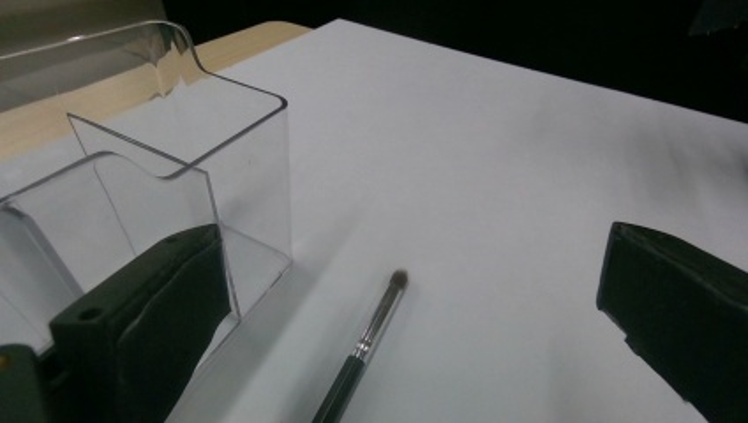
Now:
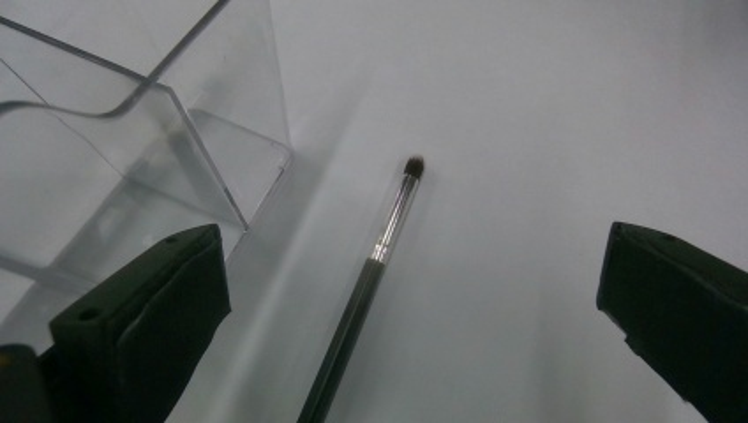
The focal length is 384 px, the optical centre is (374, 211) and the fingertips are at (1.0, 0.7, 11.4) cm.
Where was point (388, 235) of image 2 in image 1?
[371, 335]
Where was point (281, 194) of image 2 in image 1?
[276, 296]
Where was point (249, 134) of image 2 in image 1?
[257, 245]
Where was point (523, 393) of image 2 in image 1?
out of view
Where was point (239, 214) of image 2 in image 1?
[235, 303]
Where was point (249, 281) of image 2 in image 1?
[233, 372]
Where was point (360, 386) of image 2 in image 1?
out of view
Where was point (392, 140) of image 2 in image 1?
[380, 256]
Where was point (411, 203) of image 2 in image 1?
[395, 309]
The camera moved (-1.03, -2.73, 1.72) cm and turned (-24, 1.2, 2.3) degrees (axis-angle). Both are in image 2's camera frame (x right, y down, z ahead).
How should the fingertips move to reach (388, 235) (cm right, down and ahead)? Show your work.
In image 1: (371, 335)
Lens distortion: small
Corrected for the turn = (371, 335) rotated by (24, -1.2, -2.3) degrees = (365, 170)
Disparity in y = 170 − 235 = -65 px
Pixels from centre = 170 − 211 = -41 px
Depth = (focal length × move down − pixels from centre × move ahead) / disparity = (384 × (-2.73) − (-41) × 1.72) / (-65) = (-1048.32 − (-70.52)) / (-65) = -977.8 / (-65) = 15.0 cm
Right of the camera = (x − centre x) × depth / focal length = (388 − 374) × 15.0 / 384 = 0.5 cm
Down from the camera = (y − centre y) × depth / focal length = (235 − 211) × 15.0 / 384 = 0.9 cm
From the fingertips = (right, down, depth) − fingertips = (0.5, 0.9, 15.0) − (1.0, 0.7, 11.4) = (-0.5, 0.2, 3.6) cm
Between the fingers? no
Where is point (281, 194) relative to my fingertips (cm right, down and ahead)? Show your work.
In image 1: (276, 296)
Lens distortion: small
Corrected for the turn = (276, 296) rotated by (24, -1.2, -2.3) degrees = (268, 137)
Disparity in y = 137 − 194 = -57 px
Pixels from centre = 137 − 211 = -74 px
Depth = (focal length × move down − pixels from centre × move ahead) / disparity = (384 × (-2.73) − (-74) × 1.72) / (-57) = (-1048.32 − (-127.28)) / (-57) = -921.04 / (-57) = 16.2 cm
Right of the camera = (x − centre x) × depth / focal length = (281 − 374) × 16.2 / 384 = -3.9 cm
Down from the camera = (y − centre y) × depth / focal length = (194 − 211) × 16.2 / 384 = -0.7 cm
From the fingertips = (right, down, depth) − fingertips = (-3.9, -0.7, 16.2) − (1.0, 0.7, 11.4) = (-4.9, -1.4, 4.8) cm
Between the fingers? no
